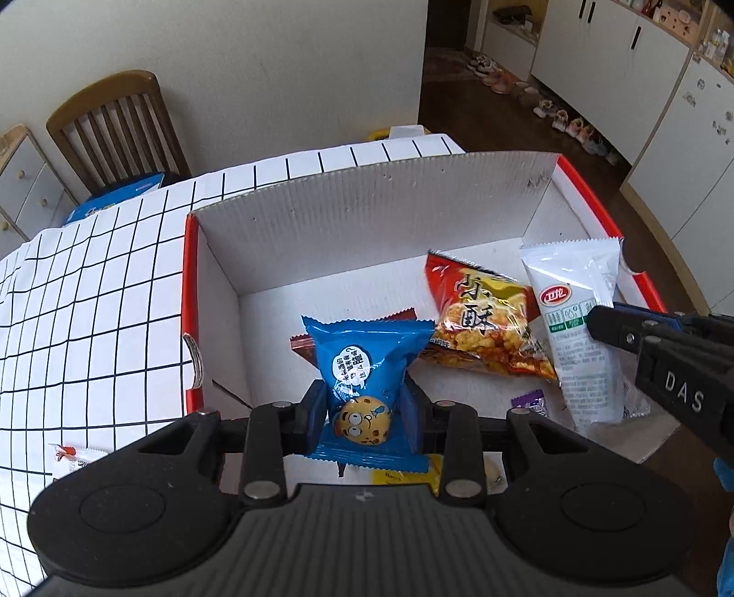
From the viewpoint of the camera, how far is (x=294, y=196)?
0.687ft

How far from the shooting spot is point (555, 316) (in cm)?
17.5

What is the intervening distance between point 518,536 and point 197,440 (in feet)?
0.249

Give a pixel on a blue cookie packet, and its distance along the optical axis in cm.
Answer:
[367, 363], 14.5 cm

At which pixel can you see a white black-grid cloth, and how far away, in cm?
(91, 298), 28.8 cm

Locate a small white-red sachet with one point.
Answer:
(73,454)

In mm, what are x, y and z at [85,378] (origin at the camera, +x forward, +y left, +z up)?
(247, 270, -70)

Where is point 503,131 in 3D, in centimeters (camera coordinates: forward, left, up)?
(163.8, -79.0, 98.6)

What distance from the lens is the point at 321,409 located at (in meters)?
0.125

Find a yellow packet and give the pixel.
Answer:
[403,475]

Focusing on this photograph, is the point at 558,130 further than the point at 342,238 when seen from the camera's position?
Yes

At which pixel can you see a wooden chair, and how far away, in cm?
(114,128), 72.3 cm

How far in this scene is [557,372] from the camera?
182 mm

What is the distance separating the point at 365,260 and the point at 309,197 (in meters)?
0.087

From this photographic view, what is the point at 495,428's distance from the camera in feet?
0.301

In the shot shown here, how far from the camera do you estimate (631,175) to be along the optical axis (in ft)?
4.228

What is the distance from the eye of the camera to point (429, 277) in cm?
26.5

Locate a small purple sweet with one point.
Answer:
(532, 404)

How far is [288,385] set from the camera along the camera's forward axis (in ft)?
0.814

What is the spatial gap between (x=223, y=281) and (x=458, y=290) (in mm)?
168

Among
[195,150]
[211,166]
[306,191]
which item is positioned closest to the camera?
[306,191]

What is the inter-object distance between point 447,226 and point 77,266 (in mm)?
420

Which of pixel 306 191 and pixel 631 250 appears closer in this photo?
pixel 306 191
